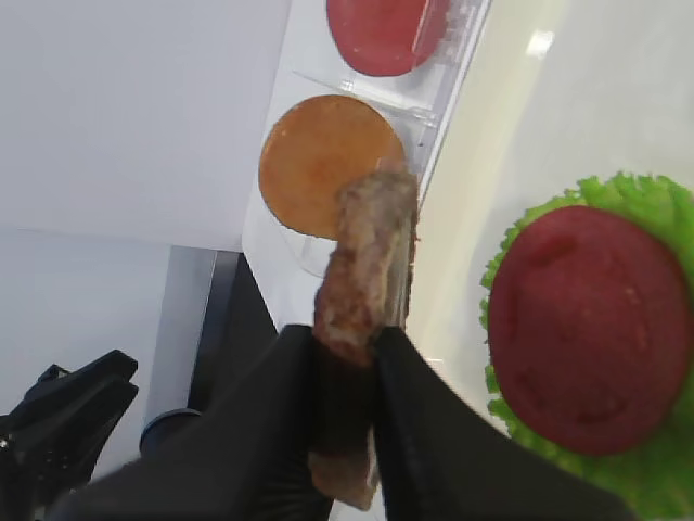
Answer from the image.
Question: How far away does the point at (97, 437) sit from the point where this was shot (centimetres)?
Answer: 36.4 cm

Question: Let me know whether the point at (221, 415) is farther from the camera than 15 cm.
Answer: no

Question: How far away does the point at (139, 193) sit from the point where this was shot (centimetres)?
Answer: 74.1 cm

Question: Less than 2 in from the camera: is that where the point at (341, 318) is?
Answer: no

